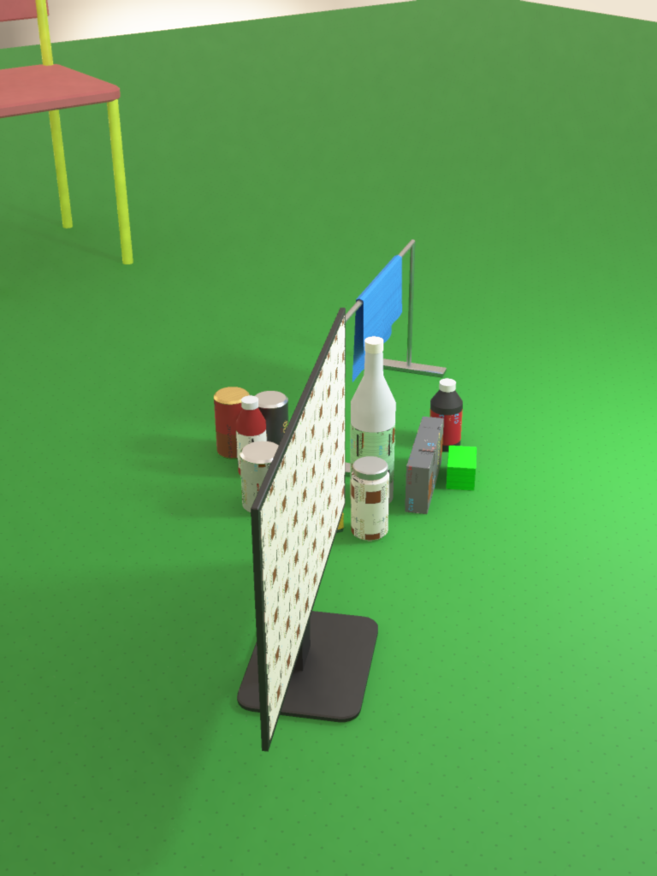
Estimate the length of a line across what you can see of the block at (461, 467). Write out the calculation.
True size ≈ 4.8 cm
Endpoints: (448, 467), (475, 468)
Size in pixels = √((475 − 448)² + (468 − 467)²) = 27 px
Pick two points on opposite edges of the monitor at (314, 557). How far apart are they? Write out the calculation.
True size ≈ 53.0 cm
Endpoints: (303, 717), (332, 325)
Size in pixels = √((332 − 303)² + (717 − 325)²) = 393 px
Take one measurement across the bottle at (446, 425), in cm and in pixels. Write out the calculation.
True size ≈ 14.1 cm
Endpoints: (446, 379), (446, 452)
Size in pixels = 452 − 379 = 73 px
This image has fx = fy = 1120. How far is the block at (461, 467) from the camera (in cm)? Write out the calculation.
Distance = focal length × true size / size in pixels = 1120 × 4.8 / 27 = 199.1 cm
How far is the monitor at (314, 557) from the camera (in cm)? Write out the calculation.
Distance = focal length × true size / size in pixels = 1120 × 53.0 / 393 = 151.0 cm
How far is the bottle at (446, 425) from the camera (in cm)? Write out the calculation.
Distance = focal length × true size / size in pixels = 1120 × 14.1 / 73 = 216.3 cm
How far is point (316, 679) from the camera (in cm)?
154.8
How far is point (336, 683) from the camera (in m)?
1.54
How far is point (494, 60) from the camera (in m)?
5.50
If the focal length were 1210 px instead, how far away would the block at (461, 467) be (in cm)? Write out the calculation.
Distance = focal length × true size / size in pixels = 1210 × 4.8 / 27 = 215.1 cm
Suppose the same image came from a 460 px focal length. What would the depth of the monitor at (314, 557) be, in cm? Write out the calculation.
Distance = focal length × true size / size in pixels = 460 × 53.0 / 393 = 62.0 cm
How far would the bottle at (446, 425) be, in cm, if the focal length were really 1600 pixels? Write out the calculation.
Distance = focal length × true size / size in pixels = 1600 × 14.1 / 73 = 309.0 cm
